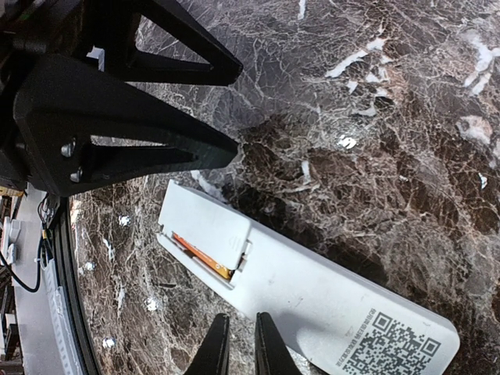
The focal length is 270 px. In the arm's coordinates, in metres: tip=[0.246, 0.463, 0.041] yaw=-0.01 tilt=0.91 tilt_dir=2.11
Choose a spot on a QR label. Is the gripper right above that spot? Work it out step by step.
QR label: at (391, 349)
Spot straight below the gripper: (243, 323)
Offset right in the image ~ 0.054 m
Offset up in the image ~ -0.009 m
Image right, in the arm's axes = (cos(yaw), sin(yaw)) = (cos(-0.01), sin(-0.01)) = (1.000, -0.010)
Image up, in the arm's axes = (-sin(yaw), cos(yaw)) = (0.010, 1.000)
Move = offset right * image right + offset up * image up = 0.054 * (1.000, -0.010) + (-0.009) * (0.010, 1.000) = (0.054, -0.010) m
Goal = tip + move = (0.246, 0.463) + (0.054, -0.010) = (0.300, 0.453) m
Distance to move = sqrt(0.054**2 + (-0.010)**2) = 0.055 m
Lined up (within 0.02 m)? 0.055 >= 0.02, so no
